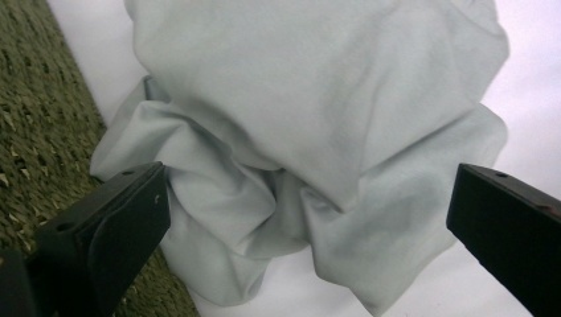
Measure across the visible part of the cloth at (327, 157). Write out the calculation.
True size ≈ 22.8 cm
Edge pixels: (93, 157), (495, 157)
Apparent size = 495 − 93 = 402 px
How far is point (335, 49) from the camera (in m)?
0.13
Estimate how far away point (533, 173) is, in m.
0.23
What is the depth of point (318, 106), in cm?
12.2
